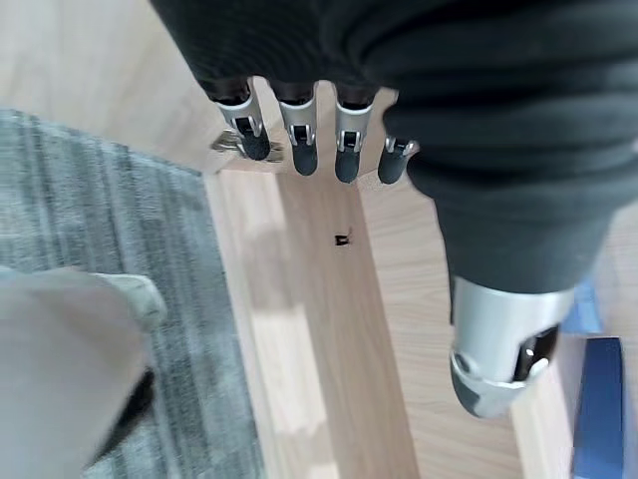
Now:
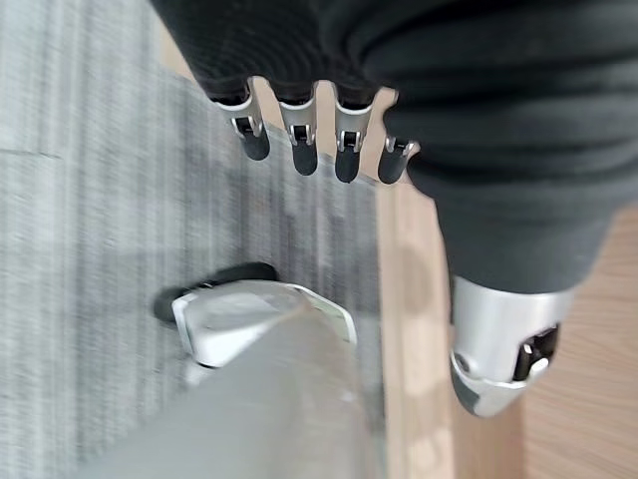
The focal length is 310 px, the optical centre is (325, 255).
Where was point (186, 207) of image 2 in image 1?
out of view
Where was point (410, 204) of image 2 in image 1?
[241, 192]
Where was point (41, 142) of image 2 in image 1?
out of view
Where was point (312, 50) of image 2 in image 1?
on the gripper
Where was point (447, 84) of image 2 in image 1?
on the gripper
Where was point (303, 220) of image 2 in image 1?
[97, 230]
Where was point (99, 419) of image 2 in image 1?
out of view
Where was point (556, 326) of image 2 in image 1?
on the gripper
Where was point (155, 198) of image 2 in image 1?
out of view
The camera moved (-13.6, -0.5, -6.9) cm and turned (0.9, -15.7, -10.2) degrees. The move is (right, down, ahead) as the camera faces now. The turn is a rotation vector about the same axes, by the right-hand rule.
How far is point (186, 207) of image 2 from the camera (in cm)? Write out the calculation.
Match in image 1: out of view, so can't triangulate
Depth ≈ 48.9 cm
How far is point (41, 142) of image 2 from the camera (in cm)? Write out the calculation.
Match in image 1: out of view, so can't triangulate
Depth ≈ 41.9 cm
